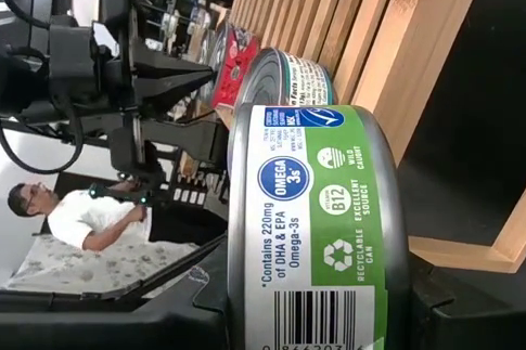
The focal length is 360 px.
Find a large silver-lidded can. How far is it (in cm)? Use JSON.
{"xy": [319, 282], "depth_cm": 6.6}
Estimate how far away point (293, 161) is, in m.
0.077
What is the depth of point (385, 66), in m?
0.158
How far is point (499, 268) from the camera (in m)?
0.247
